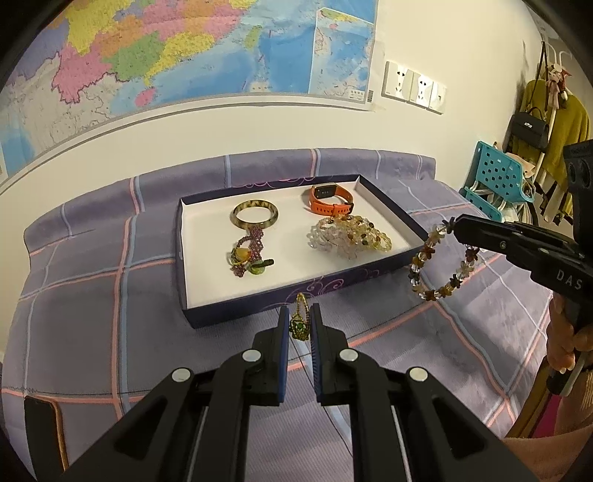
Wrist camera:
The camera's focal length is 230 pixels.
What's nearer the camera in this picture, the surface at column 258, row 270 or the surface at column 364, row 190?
The surface at column 258, row 270.
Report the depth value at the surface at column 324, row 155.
41.9 centimetres.
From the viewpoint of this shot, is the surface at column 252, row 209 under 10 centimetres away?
No.
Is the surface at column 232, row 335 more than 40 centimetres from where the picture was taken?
No.
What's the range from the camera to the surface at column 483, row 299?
22.9 centimetres.
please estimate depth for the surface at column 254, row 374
7.4 centimetres.
